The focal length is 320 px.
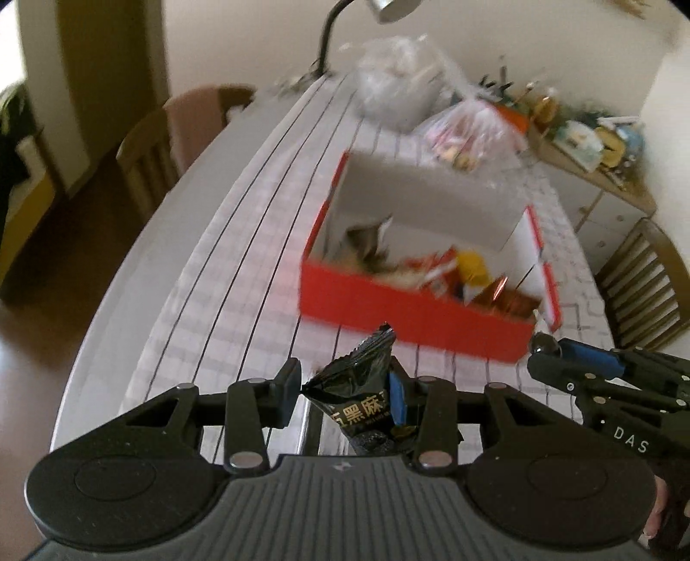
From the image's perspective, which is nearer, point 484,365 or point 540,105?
point 484,365

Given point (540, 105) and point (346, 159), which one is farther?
point (540, 105)

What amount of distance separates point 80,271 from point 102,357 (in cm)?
140.7

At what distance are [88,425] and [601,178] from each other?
53.57 inches

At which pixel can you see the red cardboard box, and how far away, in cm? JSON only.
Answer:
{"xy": [410, 317], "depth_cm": 31.9}

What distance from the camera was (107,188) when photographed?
162.7 centimetres

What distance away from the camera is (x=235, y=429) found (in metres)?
0.07

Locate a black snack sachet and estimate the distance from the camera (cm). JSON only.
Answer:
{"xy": [360, 386], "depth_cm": 12.8}

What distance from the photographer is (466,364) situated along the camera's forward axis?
1.188 feet

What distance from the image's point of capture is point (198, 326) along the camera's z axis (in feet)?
1.15

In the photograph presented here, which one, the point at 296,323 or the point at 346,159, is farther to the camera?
the point at 346,159

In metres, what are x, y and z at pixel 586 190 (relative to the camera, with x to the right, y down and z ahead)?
(0.768, -0.304, 0.762)

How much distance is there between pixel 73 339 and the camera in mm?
1040

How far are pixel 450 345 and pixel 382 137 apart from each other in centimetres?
51.4

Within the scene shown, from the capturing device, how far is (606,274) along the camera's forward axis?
37.35 inches

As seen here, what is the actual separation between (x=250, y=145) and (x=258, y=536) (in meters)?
0.66

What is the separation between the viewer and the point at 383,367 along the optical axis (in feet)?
0.42

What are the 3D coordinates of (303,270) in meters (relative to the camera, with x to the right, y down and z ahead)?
(-0.035, -0.015, 0.300)

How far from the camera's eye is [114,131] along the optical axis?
5.843 feet
